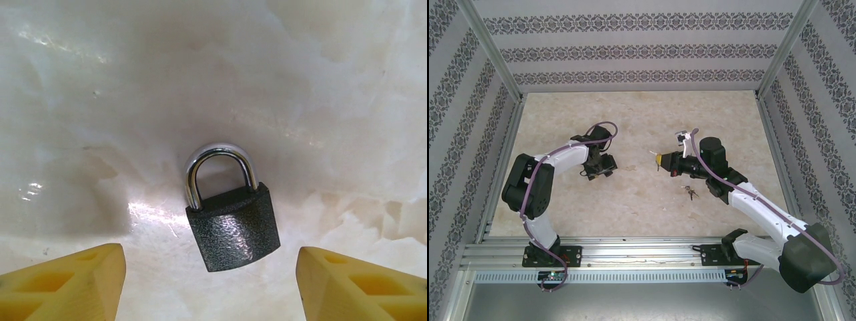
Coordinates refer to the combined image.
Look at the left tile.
What planar move lines the claw up with the padlock located at [232, 227], no forward motion? In inches, please.
Right: 0.3 in, then up: 0.3 in

how far ahead along the gripper direction is the padlock located at [232, 227]
In inches, please.
0.4 in

How much should the hand move in the plane at right angles to the fingers to point right at the closed shackle located at [217, 156]? In inches, please.
Right: 0.1 in, then up: 1.2 in

How far in the gripper's pointing direction does the closed shackle located at [217, 156] lie beyond the fingertips? In inches, please.
0.8 in

